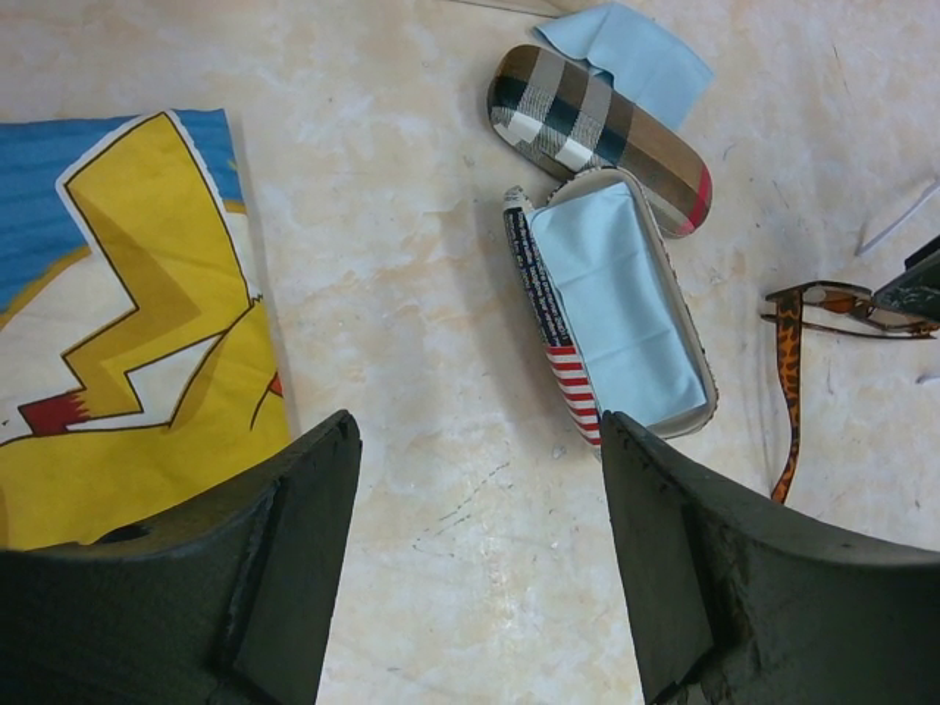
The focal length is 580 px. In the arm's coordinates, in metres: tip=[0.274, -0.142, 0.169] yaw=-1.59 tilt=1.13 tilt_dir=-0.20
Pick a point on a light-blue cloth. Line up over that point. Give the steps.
Light-blue cloth: pixel (595, 253)
Where the gripper would land: (375, 454)
Error right in the image ≈ 0.119 m
Error up in the image ≈ 0.115 m
Image right, in the arm's axes = (cos(yaw), sin(yaw)) = (cos(-1.59), sin(-1.59)) = (-0.019, -1.000)
Image up, in the arm's axes = (-sin(yaw), cos(yaw)) = (1.000, -0.019)
Move = error right * image right + error up * image up = 0.119 * (-0.019, -1.000) + 0.115 * (1.000, -0.019) = (0.113, -0.121) m
New position = tip + move = (0.274, -0.142) + (0.113, -0.121) = (0.387, -0.263) m
Distance to move = sqrt(0.113^2 + (-0.121)^2) = 0.166 m
Lined up to begin with (within 0.02 m)? 0.166 >= 0.02, so no
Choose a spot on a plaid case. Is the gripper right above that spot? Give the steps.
Plaid case: pixel (552, 110)
Where the gripper would land: (375, 454)
Error right in the image ≈ 0.083 m
Error up in the image ≈ 0.188 m
Image right, in the arm's axes = (cos(yaw), sin(yaw)) = (cos(-1.59), sin(-1.59)) = (-0.019, -1.000)
Image up, in the arm's axes = (-sin(yaw), cos(yaw)) = (1.000, -0.019)
Move = error right * image right + error up * image up = 0.083 * (-0.019, -1.000) + 0.188 * (1.000, -0.019) = (0.186, -0.087) m
New position = tip + move = (0.274, -0.142) + (0.186, -0.087) = (0.460, -0.229) m
Distance to move = sqrt(0.186^2 + (-0.087)^2) = 0.205 m
Lined up (within 0.02 m)? 0.205 >= 0.02, so no
